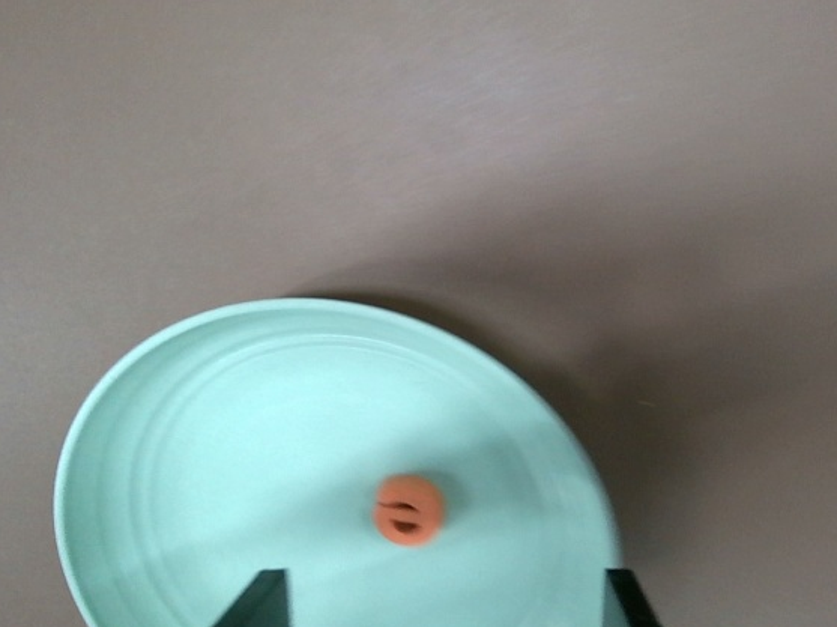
Measured along the approach axis, the fingertips are short of the green plate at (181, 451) by 0.050 meters.
Looking through the wrist camera, the vertical separation between the gripper's forward line and the green plate is 0.026 meters up.
Centering the tool tip on the green plate calls for a sideways translation of 0.101 meters to the left.
